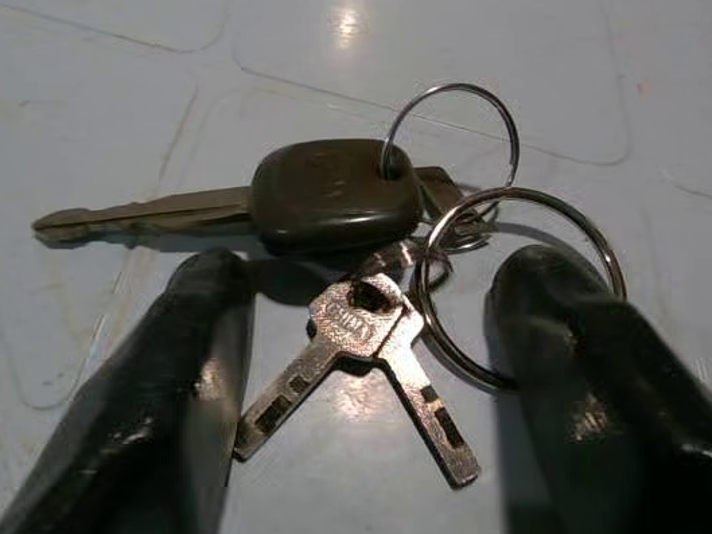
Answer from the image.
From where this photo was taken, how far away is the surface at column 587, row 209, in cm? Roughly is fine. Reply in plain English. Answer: It's 13 centimeters away.
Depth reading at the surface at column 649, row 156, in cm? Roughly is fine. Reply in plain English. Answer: I'd estimate 14 centimeters.
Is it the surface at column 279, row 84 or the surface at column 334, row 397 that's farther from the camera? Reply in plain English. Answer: The surface at column 279, row 84 is farther.
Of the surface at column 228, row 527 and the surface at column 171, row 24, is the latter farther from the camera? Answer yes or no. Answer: yes
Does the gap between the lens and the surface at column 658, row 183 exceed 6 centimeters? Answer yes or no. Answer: yes
